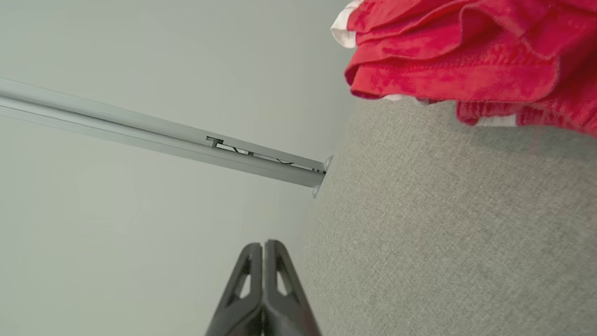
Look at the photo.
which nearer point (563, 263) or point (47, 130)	point (563, 263)
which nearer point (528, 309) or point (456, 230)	point (528, 309)
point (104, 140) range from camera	68.8 cm
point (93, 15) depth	62.3 cm
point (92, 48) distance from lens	63.7 cm
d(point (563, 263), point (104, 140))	75.0 cm
